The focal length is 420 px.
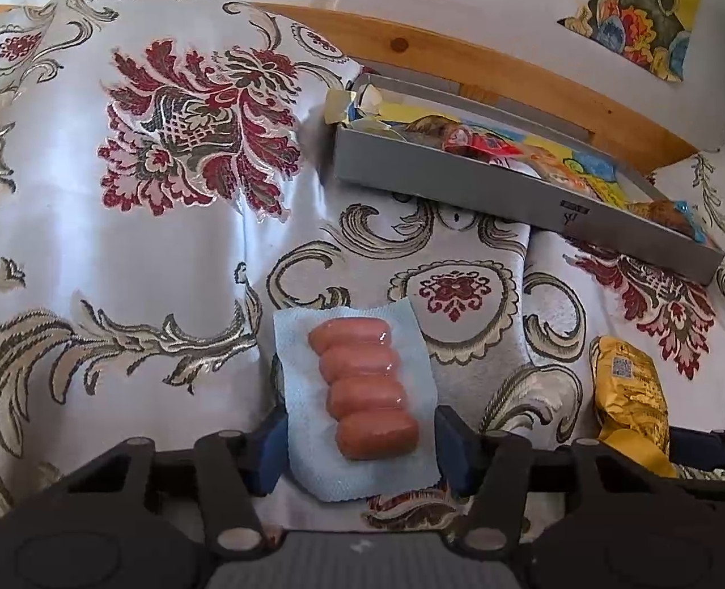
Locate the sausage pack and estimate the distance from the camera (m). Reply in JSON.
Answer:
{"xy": [364, 389], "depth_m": 0.152}

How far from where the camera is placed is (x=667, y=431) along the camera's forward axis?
16.7 cm

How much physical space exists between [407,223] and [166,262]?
160 mm

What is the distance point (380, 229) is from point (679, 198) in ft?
1.232

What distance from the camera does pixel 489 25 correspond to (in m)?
0.471

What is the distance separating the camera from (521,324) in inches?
7.70

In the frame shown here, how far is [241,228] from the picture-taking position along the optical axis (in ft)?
0.687

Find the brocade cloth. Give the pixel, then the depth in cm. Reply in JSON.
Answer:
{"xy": [161, 239], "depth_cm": 17.9}

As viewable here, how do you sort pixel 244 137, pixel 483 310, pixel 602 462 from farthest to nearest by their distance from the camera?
pixel 244 137 → pixel 483 310 → pixel 602 462

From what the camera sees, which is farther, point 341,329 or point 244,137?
point 244,137

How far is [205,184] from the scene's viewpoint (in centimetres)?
20.9

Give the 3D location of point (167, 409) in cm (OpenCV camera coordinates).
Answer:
(-6.9, 4.0, 13.2)

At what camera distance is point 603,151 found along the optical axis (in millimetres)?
480

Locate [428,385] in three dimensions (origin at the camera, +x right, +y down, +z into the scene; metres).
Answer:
(0.026, 0.036, 0.164)

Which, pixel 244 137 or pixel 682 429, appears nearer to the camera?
pixel 682 429

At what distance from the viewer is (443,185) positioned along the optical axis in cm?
27.1

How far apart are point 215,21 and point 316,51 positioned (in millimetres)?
97

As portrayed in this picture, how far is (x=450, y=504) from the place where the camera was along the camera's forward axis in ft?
0.449

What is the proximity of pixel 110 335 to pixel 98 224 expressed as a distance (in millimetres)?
56
